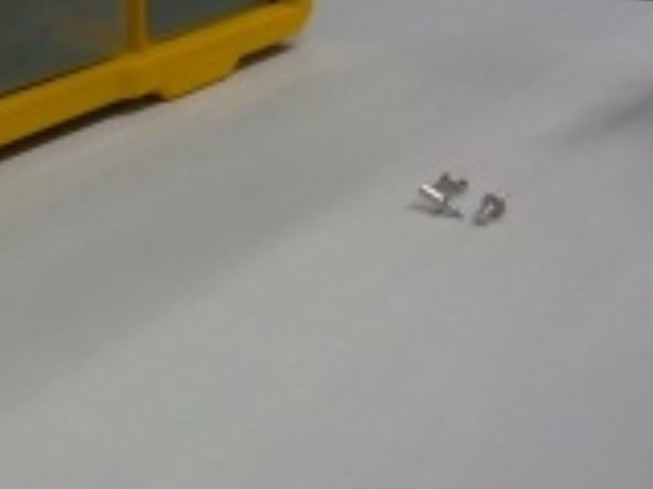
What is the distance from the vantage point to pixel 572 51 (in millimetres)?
548

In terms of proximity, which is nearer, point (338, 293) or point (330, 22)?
point (338, 293)

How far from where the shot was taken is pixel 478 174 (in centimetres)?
38.8

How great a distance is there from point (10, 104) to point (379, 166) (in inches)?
6.17

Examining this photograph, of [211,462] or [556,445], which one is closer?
[211,462]

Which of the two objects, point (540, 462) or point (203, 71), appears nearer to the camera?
point (540, 462)

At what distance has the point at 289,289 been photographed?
295 mm

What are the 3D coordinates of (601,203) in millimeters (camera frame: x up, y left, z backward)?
(15, -102, -373)

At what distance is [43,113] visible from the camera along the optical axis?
0.376 metres

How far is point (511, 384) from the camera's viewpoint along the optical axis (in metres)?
0.263

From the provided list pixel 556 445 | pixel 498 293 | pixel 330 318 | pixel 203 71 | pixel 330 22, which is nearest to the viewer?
pixel 556 445

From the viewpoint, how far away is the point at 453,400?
9.99 inches

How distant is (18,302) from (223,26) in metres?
0.249

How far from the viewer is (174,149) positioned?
38.9 cm

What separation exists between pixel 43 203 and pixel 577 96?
0.279 metres

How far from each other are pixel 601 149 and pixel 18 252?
0.257m

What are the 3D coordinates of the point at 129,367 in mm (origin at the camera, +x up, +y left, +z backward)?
(-35, 56, -249)

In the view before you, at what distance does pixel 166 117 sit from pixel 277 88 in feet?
0.229

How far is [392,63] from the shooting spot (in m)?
0.514

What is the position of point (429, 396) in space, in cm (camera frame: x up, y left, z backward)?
(-4.2, -2.7, -25.4)

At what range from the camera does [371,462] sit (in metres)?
0.227

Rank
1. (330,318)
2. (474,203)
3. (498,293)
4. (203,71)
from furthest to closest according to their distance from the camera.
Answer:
(203,71)
(474,203)
(498,293)
(330,318)

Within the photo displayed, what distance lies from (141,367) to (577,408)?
119 mm
